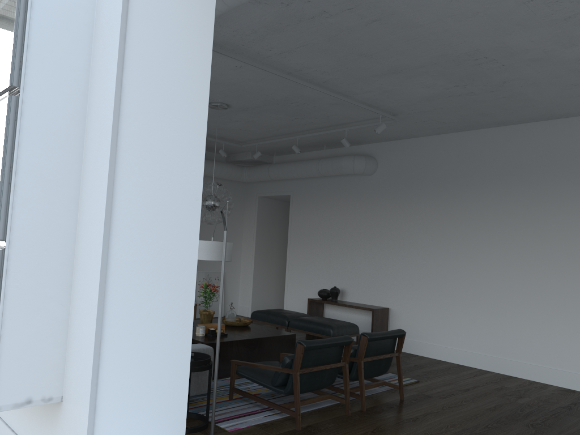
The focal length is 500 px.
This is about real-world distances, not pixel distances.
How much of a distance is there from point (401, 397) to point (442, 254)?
8.92ft

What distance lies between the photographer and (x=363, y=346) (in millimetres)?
4638

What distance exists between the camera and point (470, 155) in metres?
6.98

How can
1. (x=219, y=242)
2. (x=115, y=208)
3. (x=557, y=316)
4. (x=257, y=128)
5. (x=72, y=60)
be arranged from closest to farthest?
(x=115, y=208), (x=72, y=60), (x=219, y=242), (x=557, y=316), (x=257, y=128)

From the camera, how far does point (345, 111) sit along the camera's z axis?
21.1 ft

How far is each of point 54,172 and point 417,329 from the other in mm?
5946

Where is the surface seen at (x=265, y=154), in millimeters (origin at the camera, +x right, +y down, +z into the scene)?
(-471, -1223, 9819)

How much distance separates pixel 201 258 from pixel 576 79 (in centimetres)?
406

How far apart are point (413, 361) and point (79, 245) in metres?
5.33

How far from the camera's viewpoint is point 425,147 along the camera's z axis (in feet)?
24.6

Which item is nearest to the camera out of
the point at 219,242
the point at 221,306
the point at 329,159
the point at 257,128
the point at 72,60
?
the point at 72,60

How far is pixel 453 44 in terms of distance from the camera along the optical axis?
4206 millimetres

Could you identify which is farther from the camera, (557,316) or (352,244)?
(352,244)

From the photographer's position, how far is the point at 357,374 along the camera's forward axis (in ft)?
15.6

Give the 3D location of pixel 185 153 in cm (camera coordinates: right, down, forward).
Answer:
(-38, -23, 183)

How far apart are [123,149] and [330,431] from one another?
3164 millimetres

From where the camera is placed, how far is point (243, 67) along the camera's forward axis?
5.06 m

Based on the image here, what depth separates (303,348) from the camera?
159 inches

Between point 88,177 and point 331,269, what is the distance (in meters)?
6.33

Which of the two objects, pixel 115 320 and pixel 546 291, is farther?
pixel 546 291

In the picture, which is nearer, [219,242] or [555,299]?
[219,242]

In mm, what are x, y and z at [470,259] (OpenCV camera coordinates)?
(2462, 568, 6854)

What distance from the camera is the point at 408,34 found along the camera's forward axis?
160 inches
